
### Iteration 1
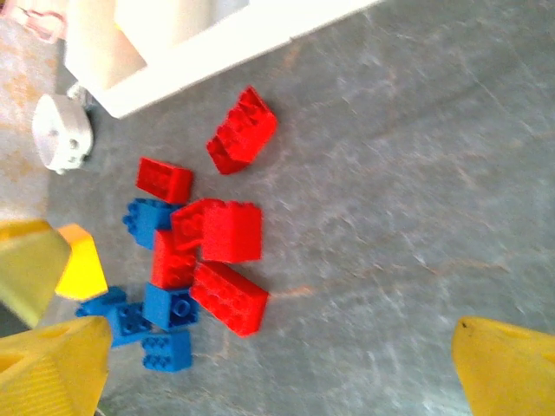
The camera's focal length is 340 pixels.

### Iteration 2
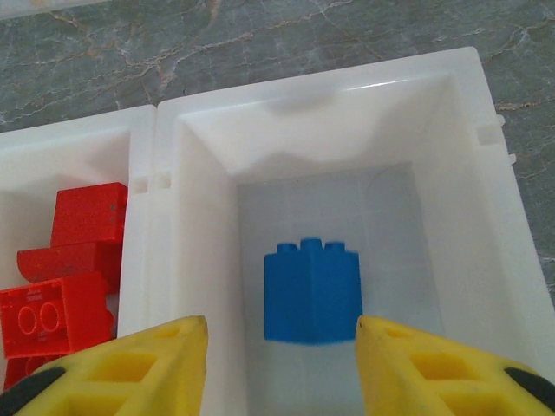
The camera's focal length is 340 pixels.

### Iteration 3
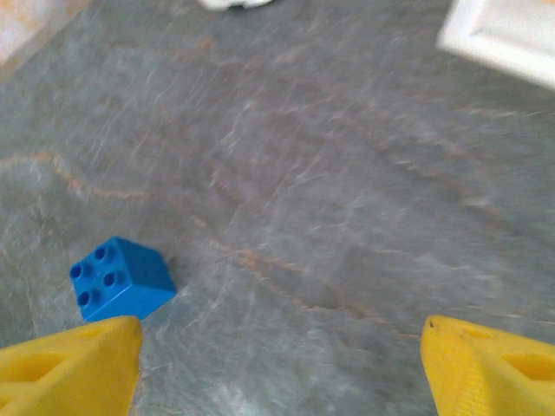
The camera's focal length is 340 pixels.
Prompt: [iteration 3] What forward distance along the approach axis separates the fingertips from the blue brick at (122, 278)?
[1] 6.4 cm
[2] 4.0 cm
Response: 1

